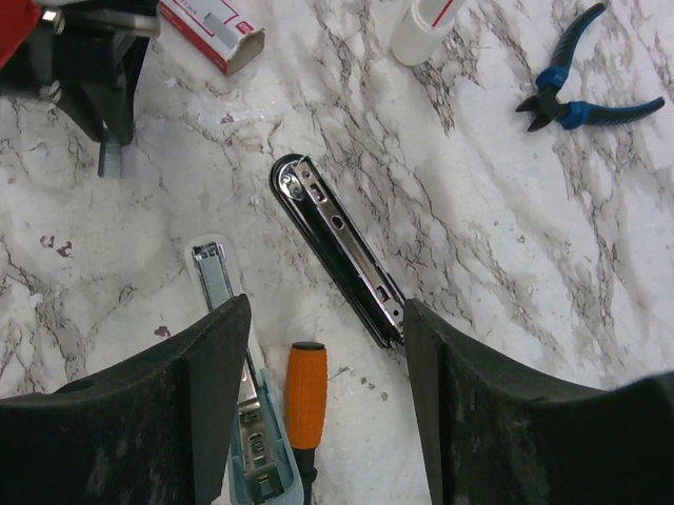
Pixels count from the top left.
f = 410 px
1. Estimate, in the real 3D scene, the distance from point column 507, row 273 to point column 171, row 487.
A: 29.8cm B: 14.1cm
A: 29.8cm
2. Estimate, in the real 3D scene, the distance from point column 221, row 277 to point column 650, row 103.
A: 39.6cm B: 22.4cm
A: 39.6cm
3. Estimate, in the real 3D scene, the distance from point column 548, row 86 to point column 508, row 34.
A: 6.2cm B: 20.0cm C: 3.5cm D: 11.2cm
A: 6.2cm
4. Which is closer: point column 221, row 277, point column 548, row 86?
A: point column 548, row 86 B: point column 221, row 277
B: point column 221, row 277
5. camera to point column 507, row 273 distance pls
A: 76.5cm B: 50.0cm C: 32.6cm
C: 32.6cm
